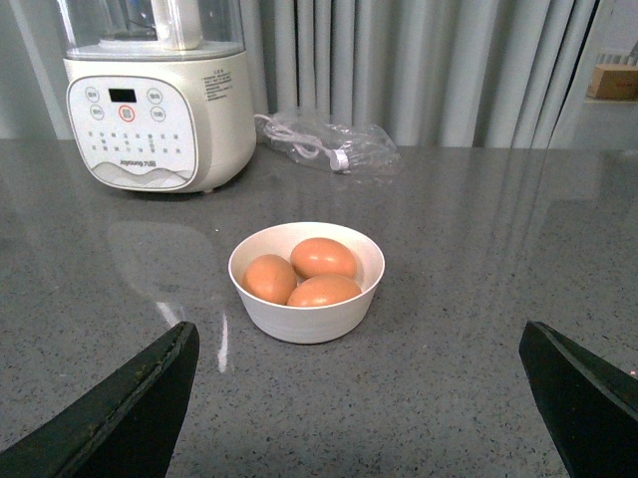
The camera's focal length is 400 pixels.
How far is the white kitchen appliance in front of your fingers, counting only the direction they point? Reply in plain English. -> 36.9 cm in the pointing direction.
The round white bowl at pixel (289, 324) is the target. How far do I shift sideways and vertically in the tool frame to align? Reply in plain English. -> Shift 2.9 cm left and 11.4 cm down.
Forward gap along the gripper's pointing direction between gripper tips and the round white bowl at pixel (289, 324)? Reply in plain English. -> Roughly 13.2 cm ahead of the tips.
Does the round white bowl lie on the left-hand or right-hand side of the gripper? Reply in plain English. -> Left.
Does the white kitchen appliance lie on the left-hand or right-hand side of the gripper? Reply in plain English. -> Left, I think.
